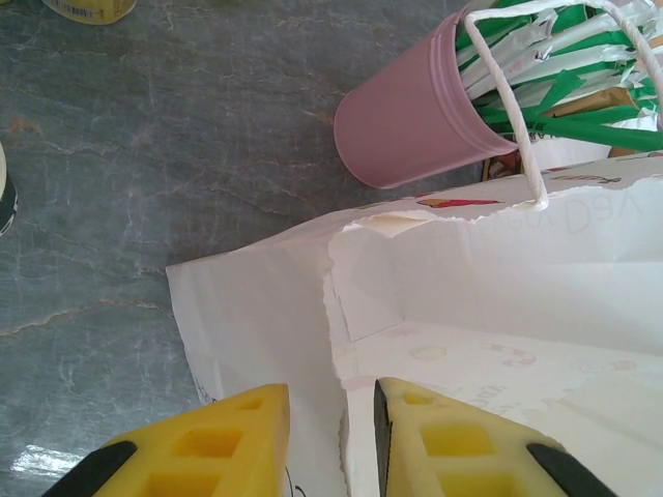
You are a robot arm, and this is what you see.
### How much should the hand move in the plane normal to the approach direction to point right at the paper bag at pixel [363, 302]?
2.6 centimeters right and 11.5 centimeters down

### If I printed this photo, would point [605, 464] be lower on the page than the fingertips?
yes

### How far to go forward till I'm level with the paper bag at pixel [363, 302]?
21.7 centimeters

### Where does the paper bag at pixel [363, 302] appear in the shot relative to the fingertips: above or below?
above

